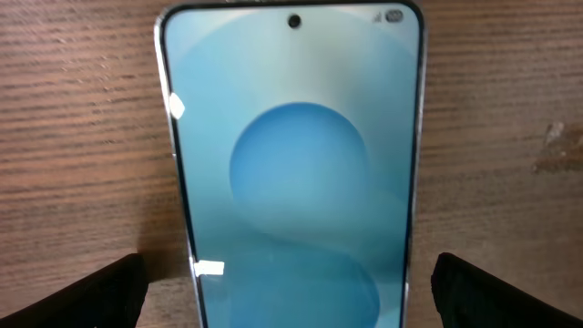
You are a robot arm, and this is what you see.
How far sideways must you move the gripper to be aligned with the phone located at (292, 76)? Measure in metres.
Answer:
Close to 0.001 m right.
Which way in the onboard image, up or down, gets the tool pointing at the phone?
Answer:
Up, in the image.
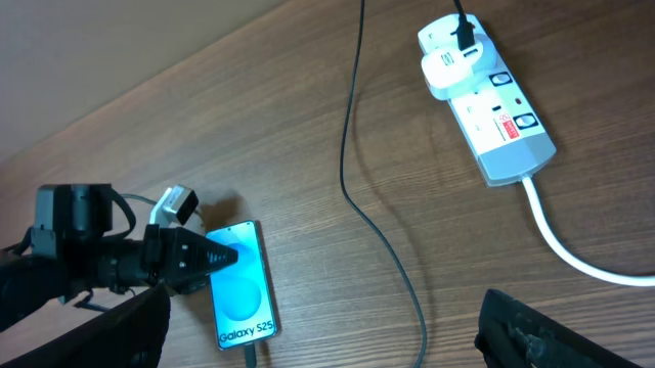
How far sideways must you move the gripper to be aligned with the phone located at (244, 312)? Measure in metres.
Answer:
Close to 0.096 m left.
Which way in the onboard image, up or down, gets the tool pointing at the phone?
Answer:
Down, in the image.
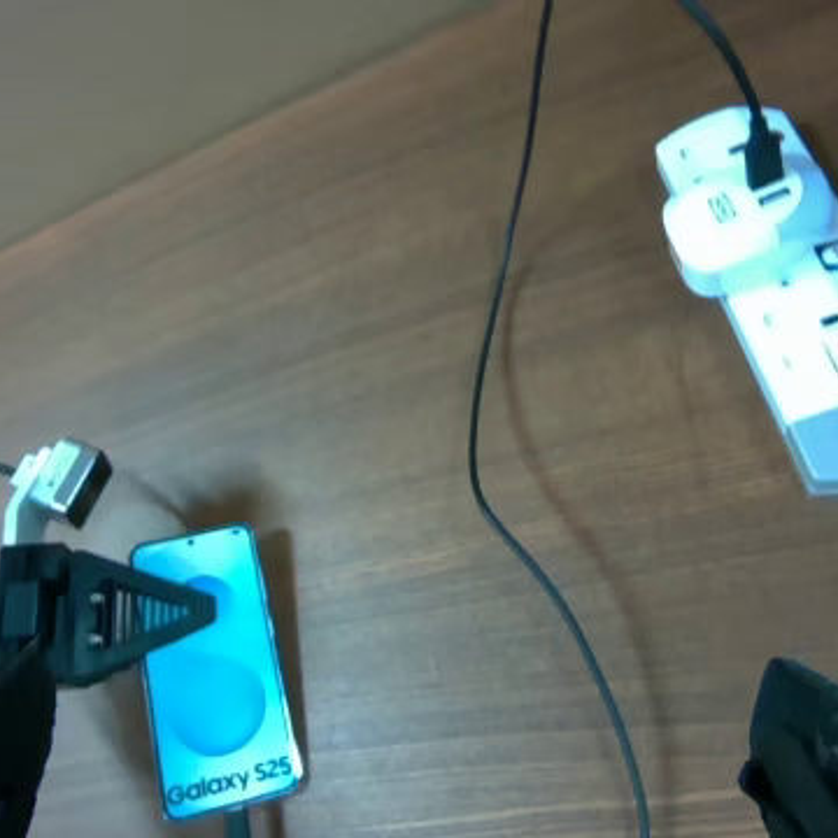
How far sideways must you move the gripper to be aligned with the phone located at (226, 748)? Measure in metres.
Answer:
Close to 0.093 m left.
Which way in the onboard image, up or down, gets the tool pointing at the phone?
Answer:
Down, in the image.
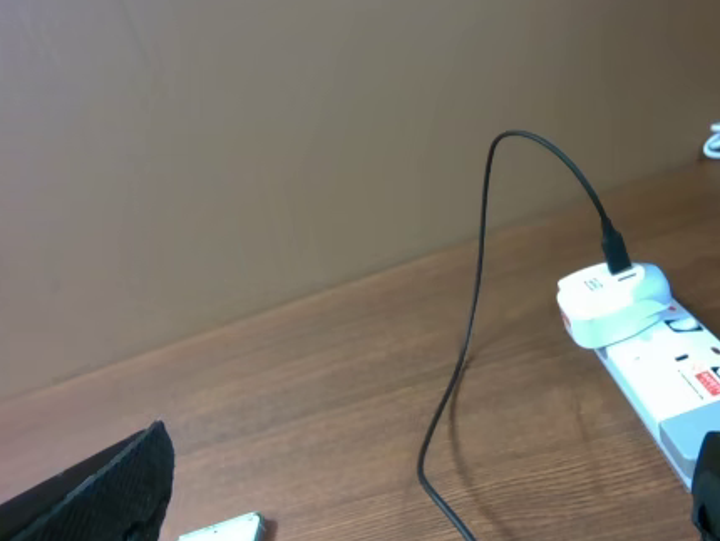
How far sideways must you move the gripper to be aligned with the white plug? Measure in metres.
Answer:
Close to 0.110 m right.
